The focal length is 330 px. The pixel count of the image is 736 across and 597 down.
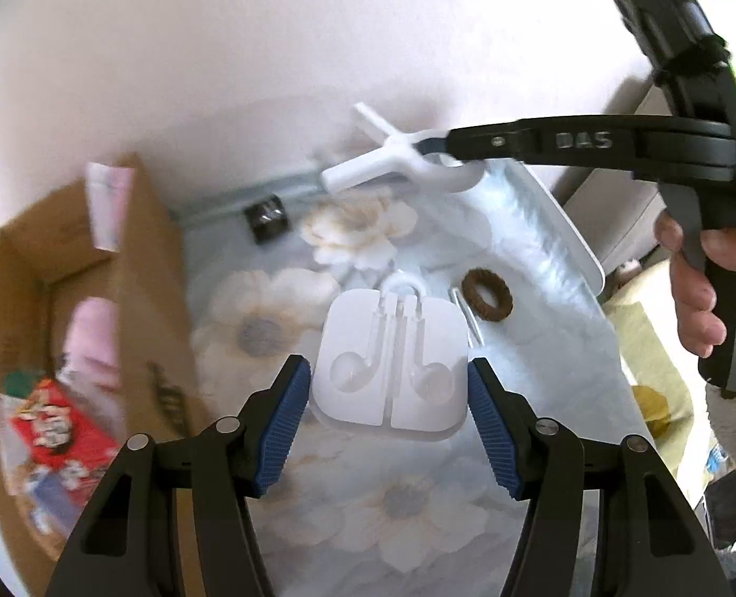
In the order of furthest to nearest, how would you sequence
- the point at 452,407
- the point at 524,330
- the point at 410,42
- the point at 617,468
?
the point at 524,330, the point at 410,42, the point at 452,407, the point at 617,468

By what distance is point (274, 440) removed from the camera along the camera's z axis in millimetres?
83

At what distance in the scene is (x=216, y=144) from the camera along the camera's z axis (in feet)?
0.718

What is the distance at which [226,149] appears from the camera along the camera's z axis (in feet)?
0.746

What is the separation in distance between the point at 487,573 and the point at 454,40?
41.7 centimetres

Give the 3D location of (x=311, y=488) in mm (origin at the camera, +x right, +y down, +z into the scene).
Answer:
(-38, 123, 184)

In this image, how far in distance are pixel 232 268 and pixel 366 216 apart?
125mm

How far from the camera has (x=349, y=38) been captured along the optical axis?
0.178 metres

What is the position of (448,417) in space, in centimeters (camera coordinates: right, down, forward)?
(3.0, 4.5, 11.4)

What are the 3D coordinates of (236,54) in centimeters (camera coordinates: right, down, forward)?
(-9.2, -16.4, 16.1)

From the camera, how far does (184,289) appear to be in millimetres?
236

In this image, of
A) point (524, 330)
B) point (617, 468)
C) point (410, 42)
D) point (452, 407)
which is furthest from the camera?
point (524, 330)

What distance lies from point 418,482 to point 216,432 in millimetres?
166

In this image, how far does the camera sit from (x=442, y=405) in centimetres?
11.7

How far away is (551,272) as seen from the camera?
28.5cm

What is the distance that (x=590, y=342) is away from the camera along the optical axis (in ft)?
0.864

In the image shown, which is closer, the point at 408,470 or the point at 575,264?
the point at 408,470

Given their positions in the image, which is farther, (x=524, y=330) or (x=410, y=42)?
(x=524, y=330)

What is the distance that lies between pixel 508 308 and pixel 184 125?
30.0cm

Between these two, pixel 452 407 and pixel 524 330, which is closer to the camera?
pixel 452 407

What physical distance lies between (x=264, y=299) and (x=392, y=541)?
20.2 centimetres

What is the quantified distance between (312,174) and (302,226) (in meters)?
0.054

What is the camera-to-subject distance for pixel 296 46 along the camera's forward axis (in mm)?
172
